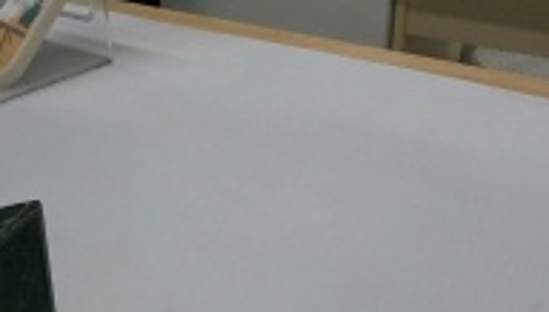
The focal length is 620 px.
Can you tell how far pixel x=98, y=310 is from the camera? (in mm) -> 235 millimeters
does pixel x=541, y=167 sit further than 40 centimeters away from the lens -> no
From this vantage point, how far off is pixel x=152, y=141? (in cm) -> 36.1 centimeters
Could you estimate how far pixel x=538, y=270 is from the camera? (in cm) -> 25.6 centimeters
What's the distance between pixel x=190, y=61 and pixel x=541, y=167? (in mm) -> 268 millimeters
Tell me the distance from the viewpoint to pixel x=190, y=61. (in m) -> 0.482 meters
